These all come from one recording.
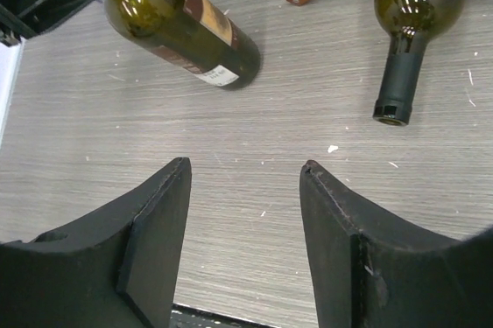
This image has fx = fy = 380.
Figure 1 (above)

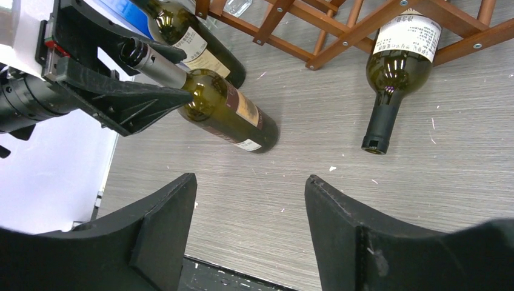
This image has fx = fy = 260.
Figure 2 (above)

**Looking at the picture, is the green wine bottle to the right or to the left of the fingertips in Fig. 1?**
Left

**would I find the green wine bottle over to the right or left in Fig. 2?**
Right

